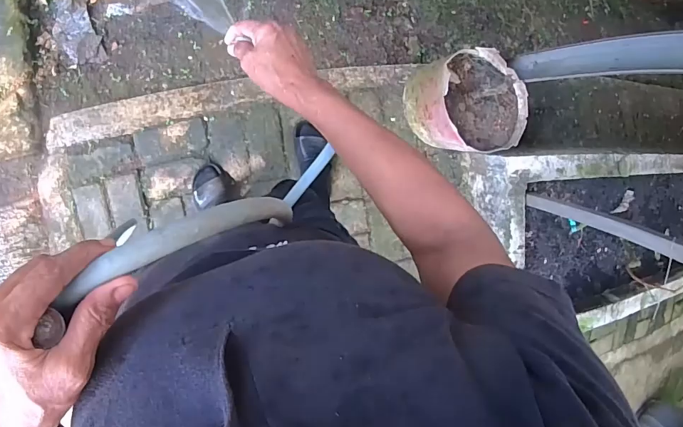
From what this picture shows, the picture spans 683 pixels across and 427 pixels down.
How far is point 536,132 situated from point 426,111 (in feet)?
2.014

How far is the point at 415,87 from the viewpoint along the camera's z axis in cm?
122.7

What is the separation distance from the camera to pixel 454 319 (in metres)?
0.218

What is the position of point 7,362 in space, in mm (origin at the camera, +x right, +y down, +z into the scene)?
(-168, 74, 165)

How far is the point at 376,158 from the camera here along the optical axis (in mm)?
398

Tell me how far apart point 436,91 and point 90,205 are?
100.7cm

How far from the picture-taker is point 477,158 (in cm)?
133.6

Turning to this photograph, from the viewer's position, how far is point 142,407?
0.188 metres

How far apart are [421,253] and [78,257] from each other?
0.281 metres

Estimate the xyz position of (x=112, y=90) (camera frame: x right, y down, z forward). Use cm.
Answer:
(-62.5, -37.9, 110.1)

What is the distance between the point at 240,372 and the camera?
0.621ft

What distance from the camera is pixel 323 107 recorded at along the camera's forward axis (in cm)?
42.1

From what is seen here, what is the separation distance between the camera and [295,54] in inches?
17.41

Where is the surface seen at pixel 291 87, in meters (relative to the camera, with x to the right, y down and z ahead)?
(-0.044, -0.127, 0.431)

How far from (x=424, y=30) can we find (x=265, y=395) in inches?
56.24

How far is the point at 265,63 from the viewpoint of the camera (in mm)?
432
